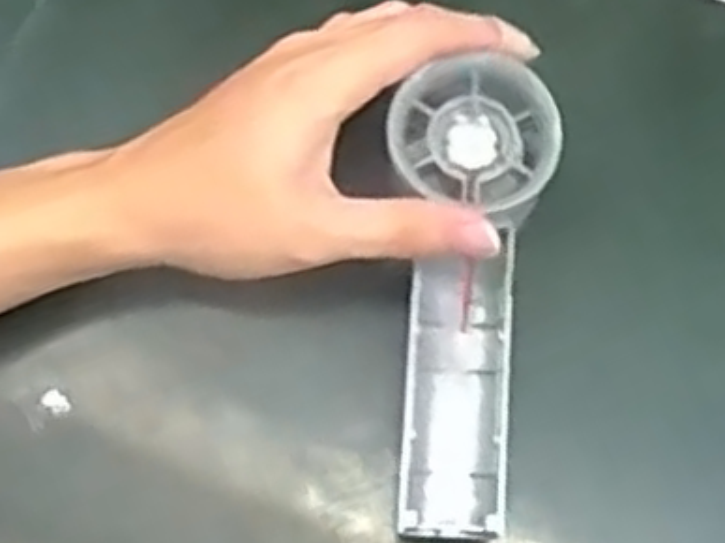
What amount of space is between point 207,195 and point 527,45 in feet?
0.40

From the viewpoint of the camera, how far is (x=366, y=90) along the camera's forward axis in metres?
0.40

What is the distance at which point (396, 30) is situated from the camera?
400mm

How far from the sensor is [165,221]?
15.73 inches

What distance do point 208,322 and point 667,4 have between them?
8.59 inches

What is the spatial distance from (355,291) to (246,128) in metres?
0.08

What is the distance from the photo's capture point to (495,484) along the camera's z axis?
0.40 metres

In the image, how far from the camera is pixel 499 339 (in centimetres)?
41.3

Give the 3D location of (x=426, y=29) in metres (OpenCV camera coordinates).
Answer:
(0.021, -0.079, 0.400)

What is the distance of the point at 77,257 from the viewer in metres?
0.41

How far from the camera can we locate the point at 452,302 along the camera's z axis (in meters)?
0.41

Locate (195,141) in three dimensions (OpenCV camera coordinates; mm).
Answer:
(-54, -42, 403)

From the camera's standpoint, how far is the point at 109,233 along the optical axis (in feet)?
1.32

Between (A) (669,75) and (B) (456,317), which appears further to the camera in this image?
(A) (669,75)

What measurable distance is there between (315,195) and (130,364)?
3.99 inches

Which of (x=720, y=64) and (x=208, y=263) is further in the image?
(x=720, y=64)

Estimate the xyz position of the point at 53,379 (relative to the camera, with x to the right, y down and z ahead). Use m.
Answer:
(-0.109, 0.038, 0.443)

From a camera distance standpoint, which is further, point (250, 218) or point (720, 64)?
point (720, 64)

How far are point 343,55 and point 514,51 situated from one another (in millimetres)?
61

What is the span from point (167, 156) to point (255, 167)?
3.0cm

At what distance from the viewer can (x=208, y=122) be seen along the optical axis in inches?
15.89
